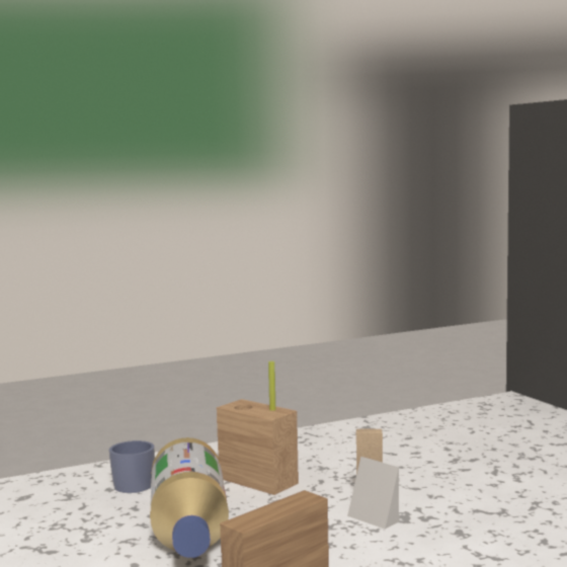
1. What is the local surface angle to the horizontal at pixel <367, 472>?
68°
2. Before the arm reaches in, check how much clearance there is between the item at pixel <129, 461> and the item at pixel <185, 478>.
0.038 m
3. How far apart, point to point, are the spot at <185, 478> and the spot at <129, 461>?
0.156 m
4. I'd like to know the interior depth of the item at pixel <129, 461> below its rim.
0.039 m
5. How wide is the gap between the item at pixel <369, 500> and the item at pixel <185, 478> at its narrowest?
0.116 m
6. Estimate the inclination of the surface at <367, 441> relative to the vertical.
0°
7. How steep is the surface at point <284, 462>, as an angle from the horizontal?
90°
